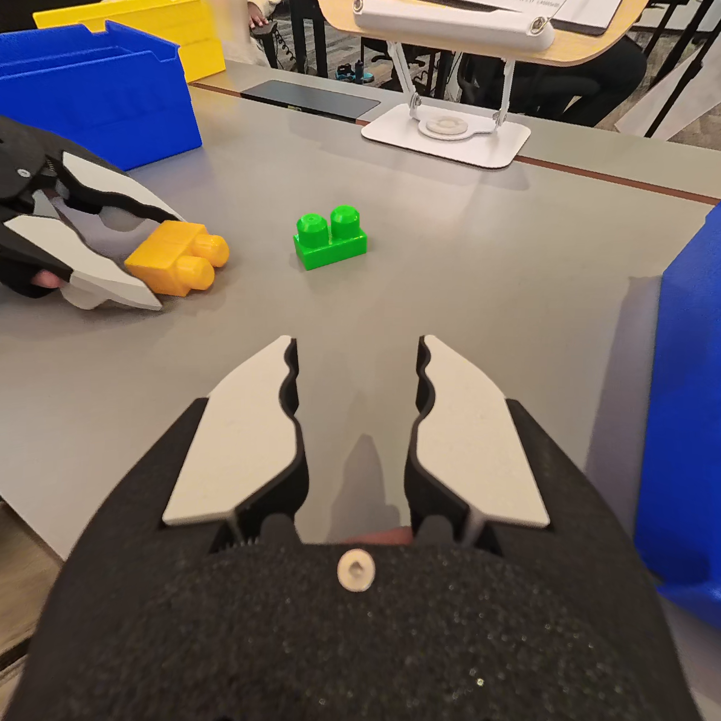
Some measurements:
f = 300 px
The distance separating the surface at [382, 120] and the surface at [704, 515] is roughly 58.6cm.
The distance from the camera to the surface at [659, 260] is 29.5cm.
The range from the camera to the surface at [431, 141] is 44.3cm.
